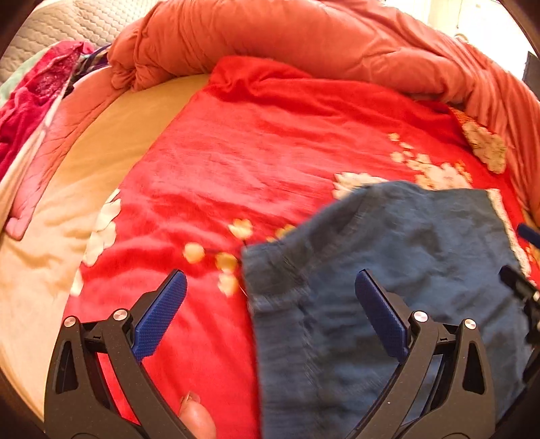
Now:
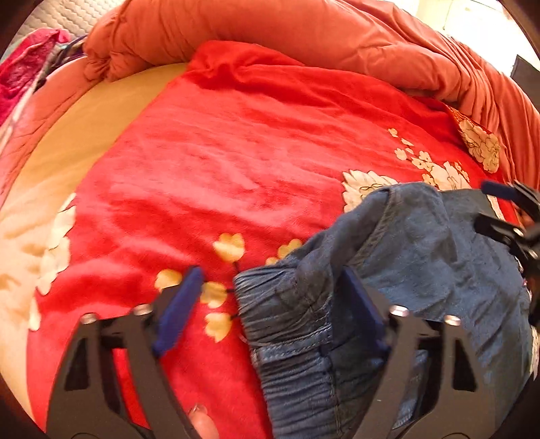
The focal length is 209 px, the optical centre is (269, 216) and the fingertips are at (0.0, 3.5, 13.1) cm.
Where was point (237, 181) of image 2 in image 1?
[248, 181]
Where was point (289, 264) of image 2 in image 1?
[281, 242]
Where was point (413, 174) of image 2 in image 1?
[406, 174]
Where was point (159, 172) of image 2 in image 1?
[188, 174]
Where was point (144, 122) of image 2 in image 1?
[173, 133]
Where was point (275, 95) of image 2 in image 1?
[285, 106]
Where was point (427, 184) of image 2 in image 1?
[413, 183]
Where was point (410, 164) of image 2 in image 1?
[404, 165]
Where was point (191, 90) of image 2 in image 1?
[212, 104]
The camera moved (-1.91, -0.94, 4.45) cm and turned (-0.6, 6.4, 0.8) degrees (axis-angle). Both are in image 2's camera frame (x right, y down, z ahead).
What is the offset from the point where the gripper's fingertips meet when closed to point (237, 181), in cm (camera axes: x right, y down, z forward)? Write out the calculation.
In image 1: (248, 181)
Lens distortion: too large to triangulate
Depth by eye ≈ 15.3 cm
Right of the camera = (x - centre x) · depth / focal length = (237 - 269) · 15.3 / 209 = -2.3 cm
Down from the camera = (y - centre y) · depth / focal length = (181 - 216) · 15.3 / 209 = -2.6 cm
From the fingertips = (right, down, depth) - fingertips = (-2.3, -2.6, 15.3) - (0.0, 3.5, 13.1) = (-2.3, -6.1, 2.2) cm
Between the fingers? no
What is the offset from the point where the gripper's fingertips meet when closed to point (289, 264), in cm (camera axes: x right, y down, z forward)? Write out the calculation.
In image 1: (281, 242)
Lens distortion: small
Corrected for the turn = (281, 242) rotated by (0.6, -6.4, -0.8) degrees = (258, 240)
Shift in x = 258 - 289 = -31 px
Pixels from centre = 258 - 269 = -11 px
Depth = (focal length · move right - pixels from centre · move ahead) / shift = (209 · (-1.91) - (-11) · 4.45) / (-31) = (-399.19 - (-48.95)) / (-31) = -350.24 / (-31) = 11.3 cm
Right of the camera = (x - centre x) · depth / focal length = (289 - 269) · 11.3 / 209 = 1.1 cm
Down from the camera = (y - centre y) · depth / focal length = (264 - 216) · 11.3 / 209 = 2.6 cm
From the fingertips = (right, down, depth) - fingertips = (1.1, 2.6, 11.3) - (0.0, 3.5, 13.1) = (1.1, -0.9, -1.8) cm
Between the fingers? maybe
